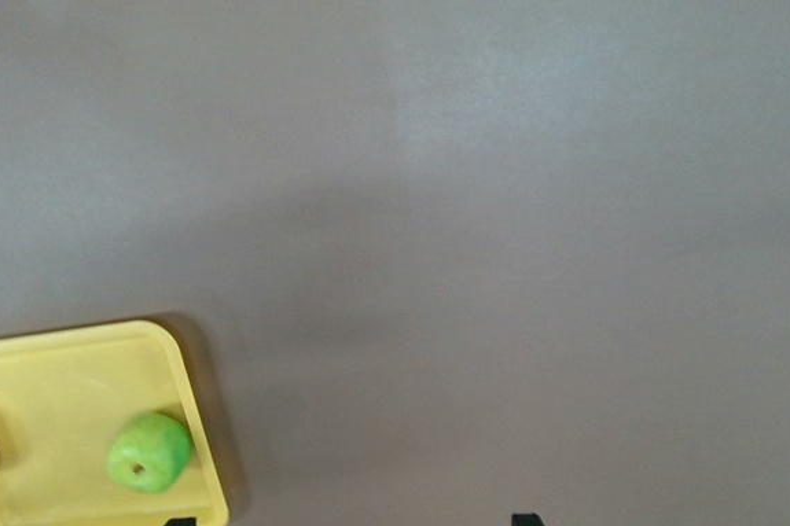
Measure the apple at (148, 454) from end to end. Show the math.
Actual size ≈ 7.9 cm
Opposite edges: (127, 487), (172, 419)
Size in the image = √((172 − 127)² + (487 − 419)²) = 82 px
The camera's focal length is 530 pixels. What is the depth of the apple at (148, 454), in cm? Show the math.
Depth = focal length × actual size / size in the image = 530 × 7.9 / 82 = 51.1 cm
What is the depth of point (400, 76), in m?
0.466
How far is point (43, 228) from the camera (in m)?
0.526
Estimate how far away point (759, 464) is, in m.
0.579
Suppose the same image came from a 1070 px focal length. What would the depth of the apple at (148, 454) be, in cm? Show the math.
Depth = focal length × actual size / size in the image = 1070 × 7.9 / 82 = 103.1 cm
